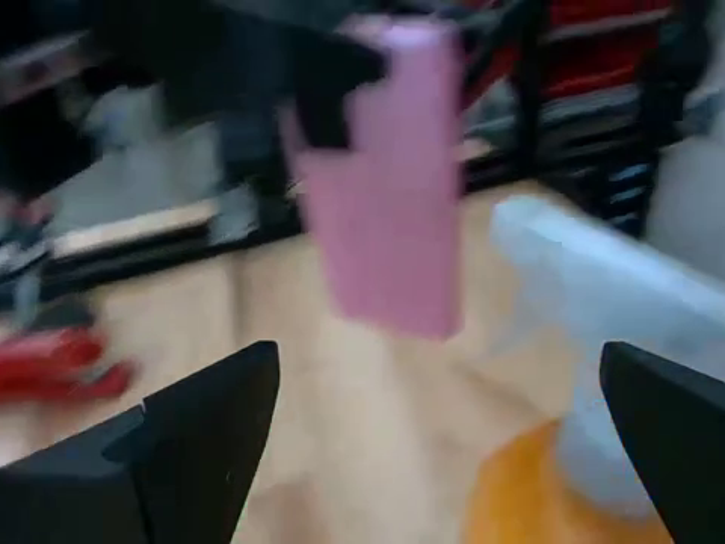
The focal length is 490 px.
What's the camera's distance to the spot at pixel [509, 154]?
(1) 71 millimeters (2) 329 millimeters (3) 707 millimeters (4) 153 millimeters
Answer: 3
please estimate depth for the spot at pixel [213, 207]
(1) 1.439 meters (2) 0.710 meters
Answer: 2
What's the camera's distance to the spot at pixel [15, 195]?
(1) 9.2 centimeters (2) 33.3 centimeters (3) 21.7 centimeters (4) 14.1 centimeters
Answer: 4
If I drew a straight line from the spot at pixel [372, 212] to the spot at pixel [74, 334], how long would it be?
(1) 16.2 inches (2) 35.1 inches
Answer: 1
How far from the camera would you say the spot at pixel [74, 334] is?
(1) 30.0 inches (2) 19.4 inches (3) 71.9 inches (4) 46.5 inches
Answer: 2
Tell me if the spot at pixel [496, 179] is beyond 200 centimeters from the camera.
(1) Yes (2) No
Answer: 2
